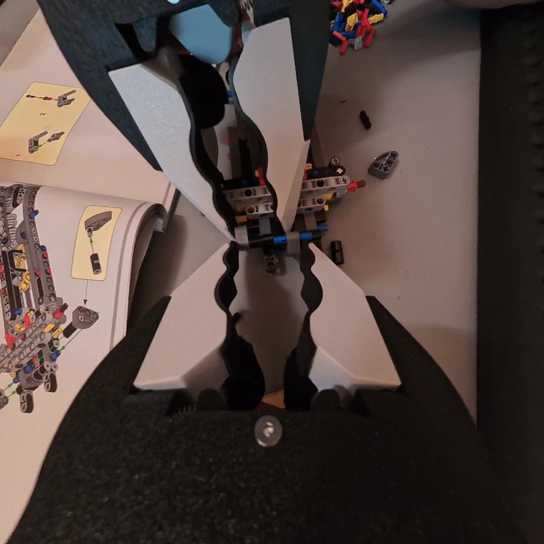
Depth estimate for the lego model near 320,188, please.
Depth: 0.151 m.
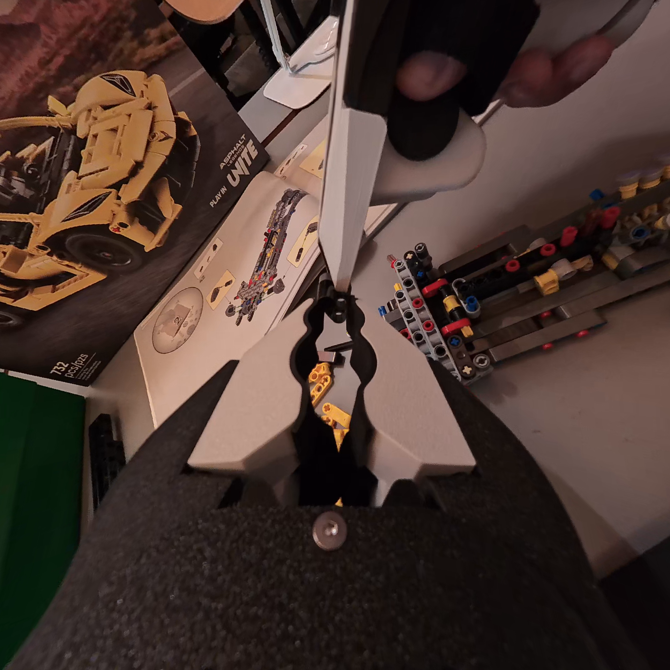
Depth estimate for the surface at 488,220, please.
Depth: 0.194 m.
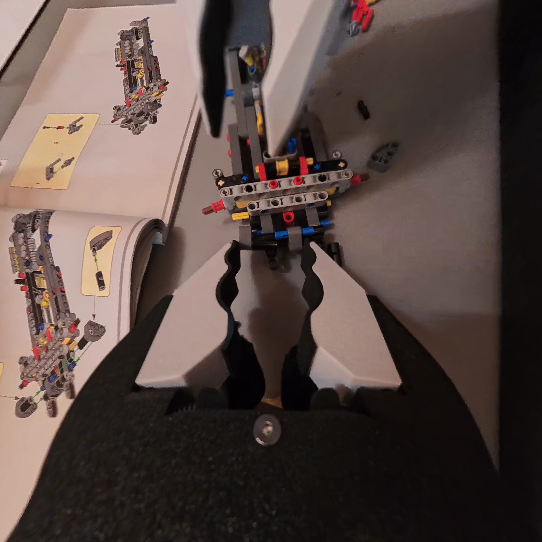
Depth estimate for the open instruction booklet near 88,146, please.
Depth: 0.204 m.
